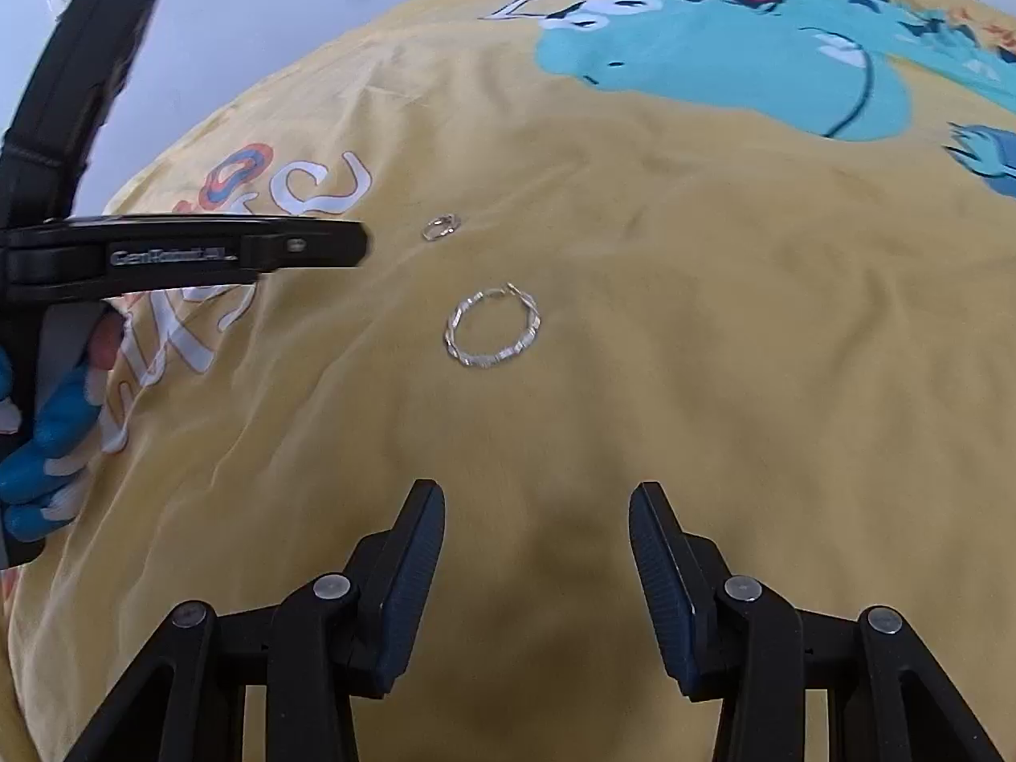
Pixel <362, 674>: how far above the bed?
Relative to the bed, the height of pixel <362, 674> is 7.5 cm.
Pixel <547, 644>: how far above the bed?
Relative to the bed, the height of pixel <547, 644> is 0.0 cm.
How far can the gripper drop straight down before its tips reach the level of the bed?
The fingertips are 1.7 cm off the bed.
